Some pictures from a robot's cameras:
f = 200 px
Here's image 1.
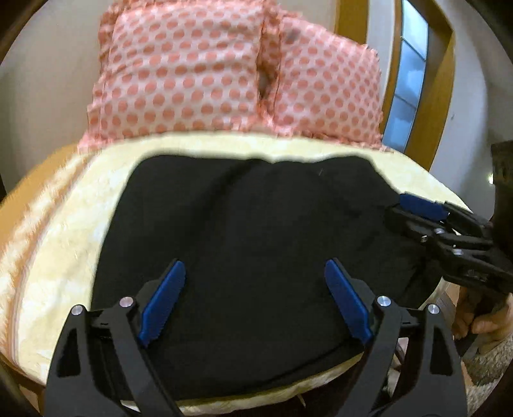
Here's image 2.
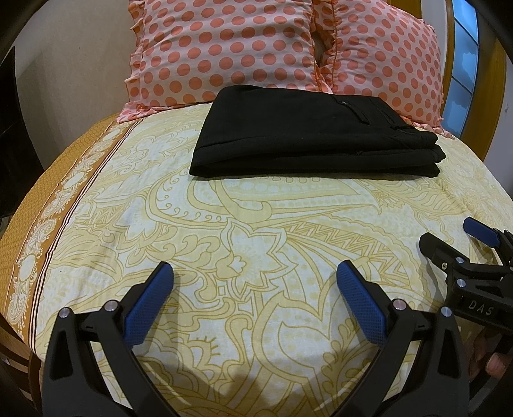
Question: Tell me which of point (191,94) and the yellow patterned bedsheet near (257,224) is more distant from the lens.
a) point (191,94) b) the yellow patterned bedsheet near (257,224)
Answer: a

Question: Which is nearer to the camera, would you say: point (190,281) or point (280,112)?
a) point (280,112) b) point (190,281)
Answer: b

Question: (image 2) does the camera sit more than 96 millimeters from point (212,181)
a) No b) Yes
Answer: b

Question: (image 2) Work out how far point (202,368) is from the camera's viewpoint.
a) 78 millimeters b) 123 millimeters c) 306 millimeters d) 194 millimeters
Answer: a

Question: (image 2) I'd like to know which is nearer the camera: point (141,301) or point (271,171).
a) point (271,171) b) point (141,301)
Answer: b

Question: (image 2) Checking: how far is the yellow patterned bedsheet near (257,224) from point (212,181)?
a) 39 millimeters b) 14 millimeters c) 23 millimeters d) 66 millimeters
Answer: d

